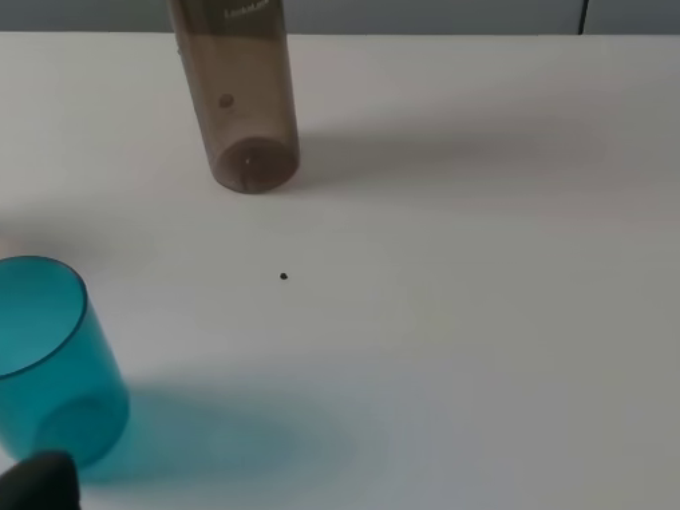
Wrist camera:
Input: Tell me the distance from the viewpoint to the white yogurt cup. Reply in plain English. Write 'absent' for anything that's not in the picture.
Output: absent
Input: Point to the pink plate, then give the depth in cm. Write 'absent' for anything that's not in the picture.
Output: absent
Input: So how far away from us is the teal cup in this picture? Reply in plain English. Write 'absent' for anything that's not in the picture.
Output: Measured from the camera, the teal cup is 40.4 centimetres away.
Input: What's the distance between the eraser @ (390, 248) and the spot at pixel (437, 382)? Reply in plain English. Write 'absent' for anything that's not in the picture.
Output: absent
